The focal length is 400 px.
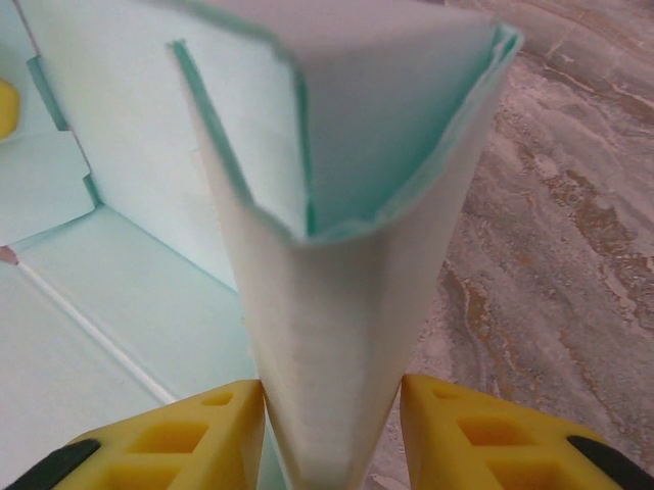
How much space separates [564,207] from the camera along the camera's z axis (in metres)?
0.243

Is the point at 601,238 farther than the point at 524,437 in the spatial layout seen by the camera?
Yes

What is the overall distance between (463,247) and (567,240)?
2.47 inches

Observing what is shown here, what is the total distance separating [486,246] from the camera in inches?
9.36

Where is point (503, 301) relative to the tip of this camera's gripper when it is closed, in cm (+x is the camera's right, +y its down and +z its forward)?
(9.9, -0.3, 13.4)

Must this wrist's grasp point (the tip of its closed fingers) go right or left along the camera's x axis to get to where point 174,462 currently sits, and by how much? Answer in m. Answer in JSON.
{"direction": "left", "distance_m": 0.024}

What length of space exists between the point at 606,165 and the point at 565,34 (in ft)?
0.348

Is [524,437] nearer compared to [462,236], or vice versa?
[524,437]

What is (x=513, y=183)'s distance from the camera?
24.9 cm

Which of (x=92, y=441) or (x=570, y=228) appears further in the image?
(x=570, y=228)

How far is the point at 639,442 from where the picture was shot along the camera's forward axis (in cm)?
20.3

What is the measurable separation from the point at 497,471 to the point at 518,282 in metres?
0.193

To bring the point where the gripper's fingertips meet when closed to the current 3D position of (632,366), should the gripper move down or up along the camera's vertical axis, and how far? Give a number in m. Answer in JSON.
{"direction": "down", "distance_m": 0.031}

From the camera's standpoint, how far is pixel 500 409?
72mm

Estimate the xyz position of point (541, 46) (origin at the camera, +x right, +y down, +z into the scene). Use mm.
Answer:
(151, -141, 280)

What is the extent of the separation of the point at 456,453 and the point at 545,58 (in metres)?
0.302

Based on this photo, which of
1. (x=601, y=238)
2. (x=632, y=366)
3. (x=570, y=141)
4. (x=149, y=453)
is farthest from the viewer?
(x=570, y=141)

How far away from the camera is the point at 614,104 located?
0.264m

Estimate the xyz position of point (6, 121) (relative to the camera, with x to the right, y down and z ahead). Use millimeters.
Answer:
(-107, -41, 131)

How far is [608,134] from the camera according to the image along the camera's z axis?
10.14 inches

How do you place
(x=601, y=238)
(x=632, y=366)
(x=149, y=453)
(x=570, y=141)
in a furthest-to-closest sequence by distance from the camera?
(x=570, y=141), (x=601, y=238), (x=632, y=366), (x=149, y=453)

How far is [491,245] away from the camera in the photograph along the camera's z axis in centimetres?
23.8

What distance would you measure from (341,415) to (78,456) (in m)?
0.043

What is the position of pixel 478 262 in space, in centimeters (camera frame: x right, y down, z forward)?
(8.9, 1.0, 23.5)

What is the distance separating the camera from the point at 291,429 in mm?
81

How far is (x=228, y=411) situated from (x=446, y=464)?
0.128ft

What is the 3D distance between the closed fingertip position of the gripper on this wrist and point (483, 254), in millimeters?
172
